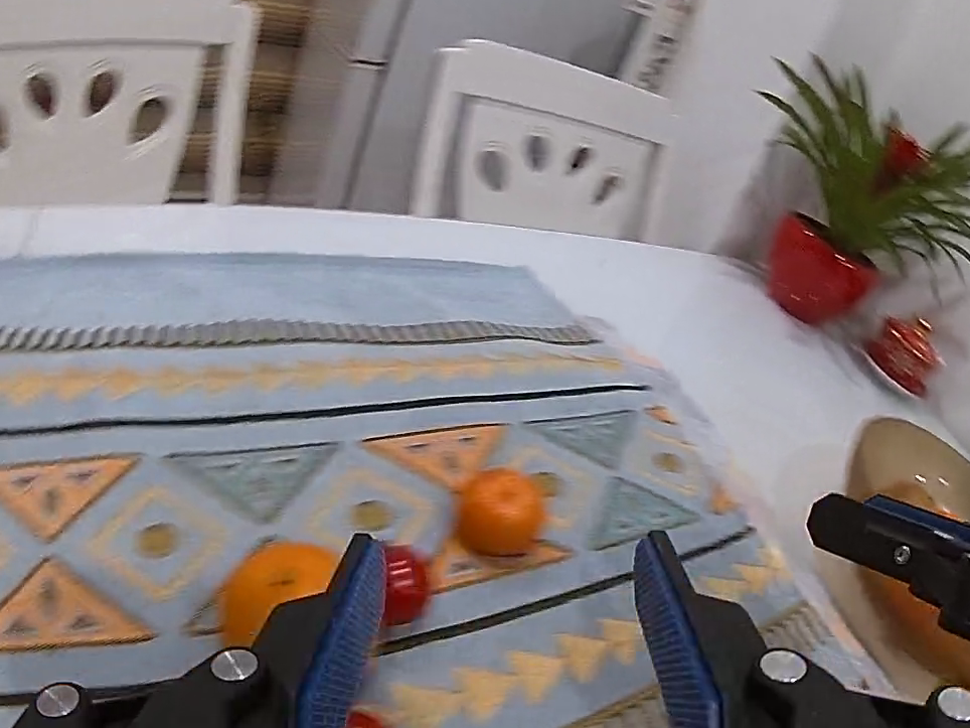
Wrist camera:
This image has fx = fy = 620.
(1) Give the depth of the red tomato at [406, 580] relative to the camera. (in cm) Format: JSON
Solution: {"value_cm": 23.9}
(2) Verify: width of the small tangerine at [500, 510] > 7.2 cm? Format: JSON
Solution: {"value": false}
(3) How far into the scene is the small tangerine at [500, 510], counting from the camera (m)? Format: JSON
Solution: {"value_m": 0.284}
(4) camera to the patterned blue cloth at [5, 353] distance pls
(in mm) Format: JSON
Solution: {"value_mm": 256}
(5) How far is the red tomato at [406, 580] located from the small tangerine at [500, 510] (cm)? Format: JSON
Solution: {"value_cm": 6.2}
